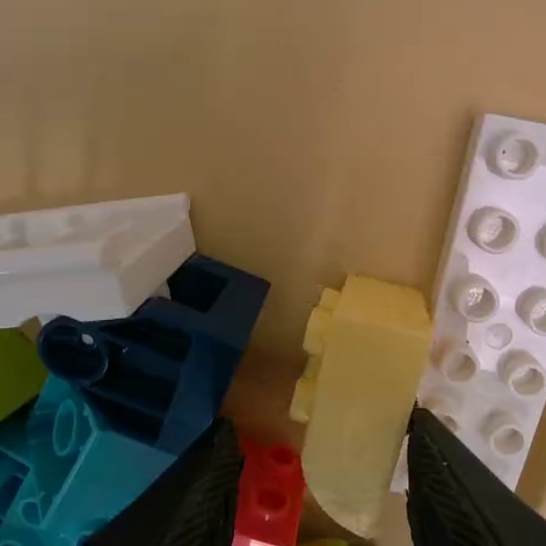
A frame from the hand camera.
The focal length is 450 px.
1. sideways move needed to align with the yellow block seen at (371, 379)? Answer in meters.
right: 0.010
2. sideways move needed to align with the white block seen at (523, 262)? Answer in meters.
right: 0.046
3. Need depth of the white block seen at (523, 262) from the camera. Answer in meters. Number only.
0.104
